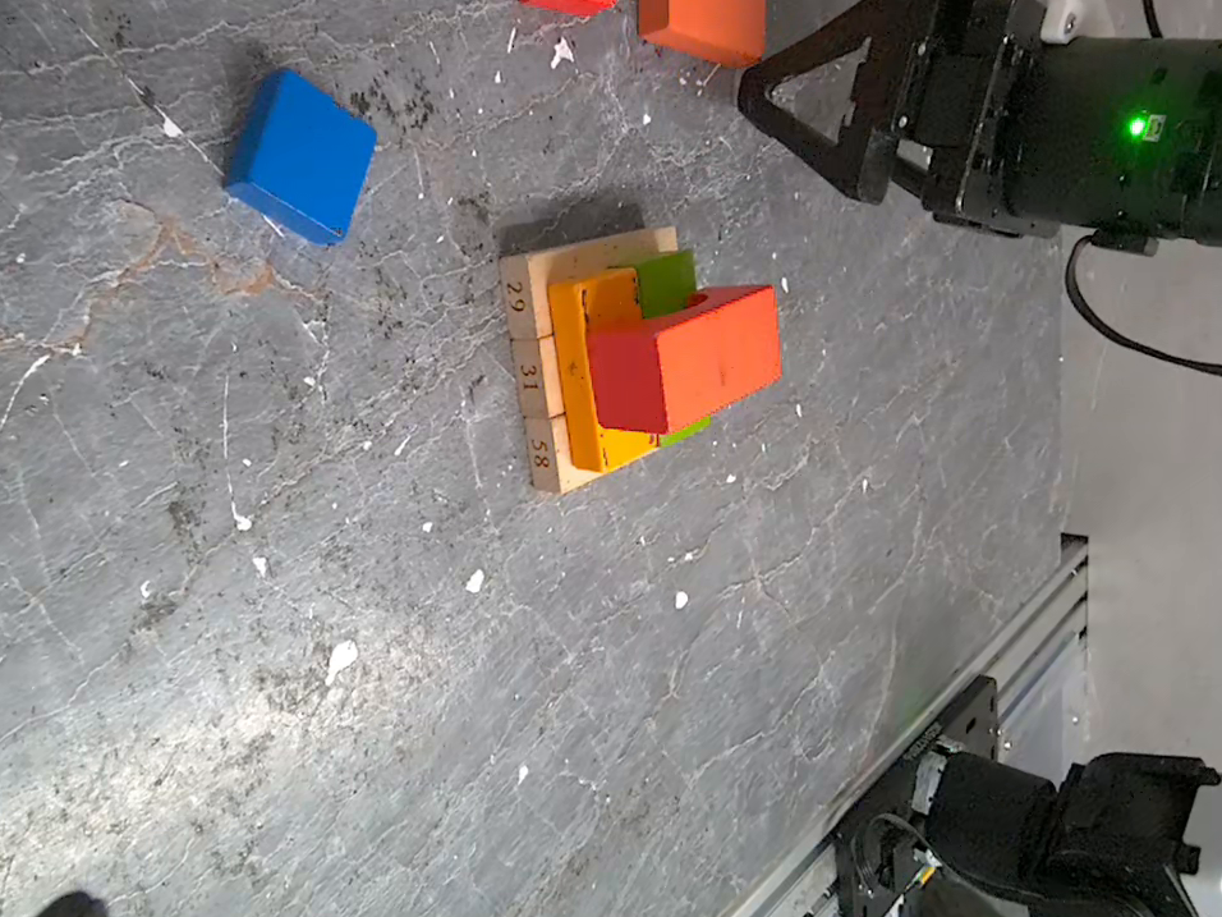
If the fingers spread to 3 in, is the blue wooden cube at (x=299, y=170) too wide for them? Nope
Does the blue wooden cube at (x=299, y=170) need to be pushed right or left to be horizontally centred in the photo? Right
